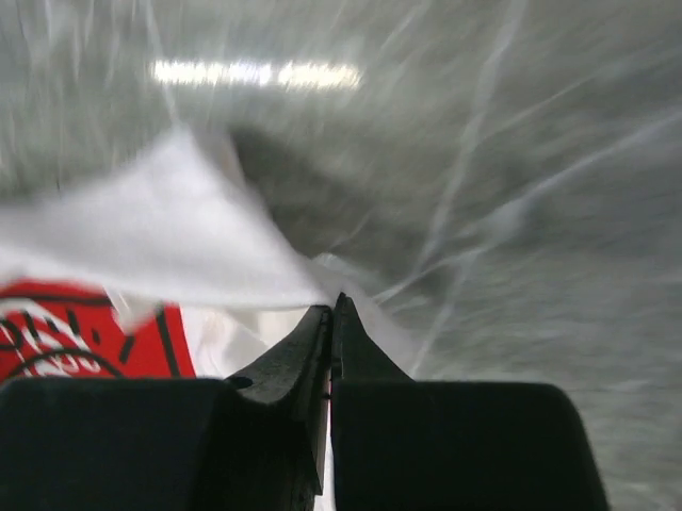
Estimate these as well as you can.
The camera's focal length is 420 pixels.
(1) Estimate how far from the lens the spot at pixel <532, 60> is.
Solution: 158 mm
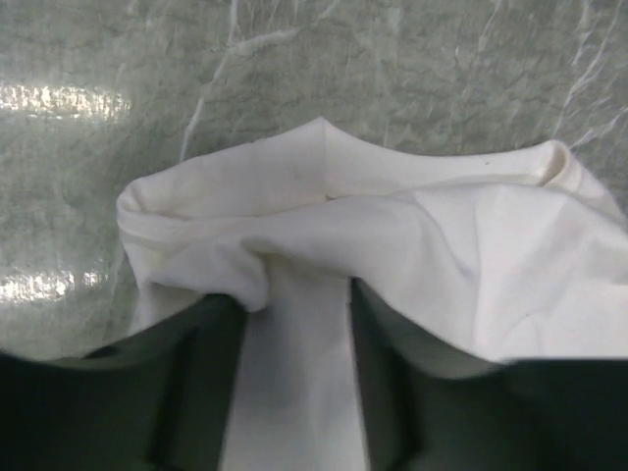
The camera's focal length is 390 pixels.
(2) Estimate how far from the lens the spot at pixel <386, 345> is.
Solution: 82 mm
